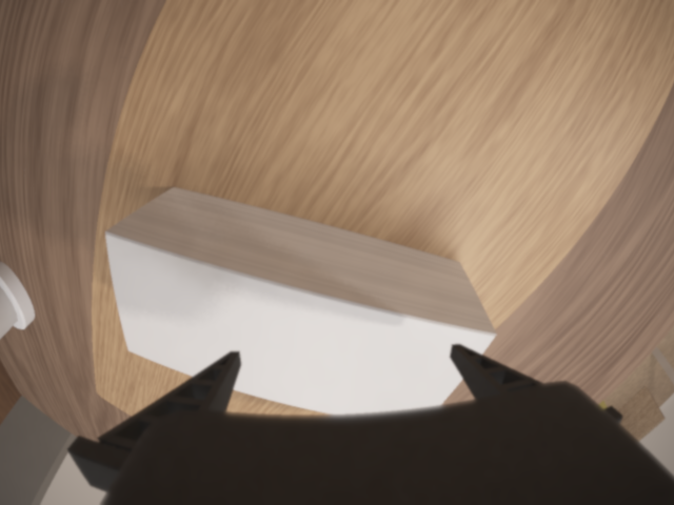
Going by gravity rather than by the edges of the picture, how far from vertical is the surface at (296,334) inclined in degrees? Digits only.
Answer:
90
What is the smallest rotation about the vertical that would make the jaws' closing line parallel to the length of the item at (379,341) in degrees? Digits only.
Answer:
14
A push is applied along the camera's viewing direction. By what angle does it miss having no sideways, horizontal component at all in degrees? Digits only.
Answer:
28
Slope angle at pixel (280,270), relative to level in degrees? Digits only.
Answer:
90
